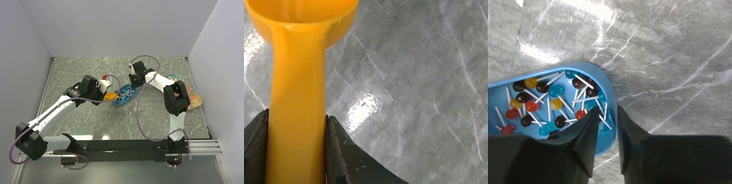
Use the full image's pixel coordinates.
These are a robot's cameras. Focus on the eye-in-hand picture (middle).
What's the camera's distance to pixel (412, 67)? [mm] 297 mm
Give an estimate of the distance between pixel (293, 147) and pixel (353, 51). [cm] 17.3 cm
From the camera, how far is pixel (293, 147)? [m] 0.124 m
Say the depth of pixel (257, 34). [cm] 27.3 cm
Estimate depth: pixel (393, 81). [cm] 29.7 cm
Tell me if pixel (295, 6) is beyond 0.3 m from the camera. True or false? false
